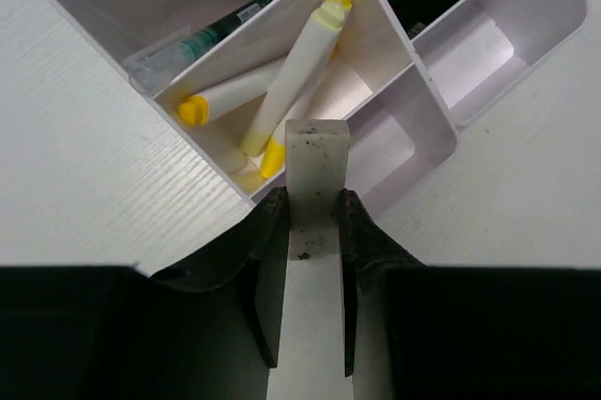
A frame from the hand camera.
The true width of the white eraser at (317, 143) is 1.9 cm.
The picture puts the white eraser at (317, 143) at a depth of 13.1 cm.
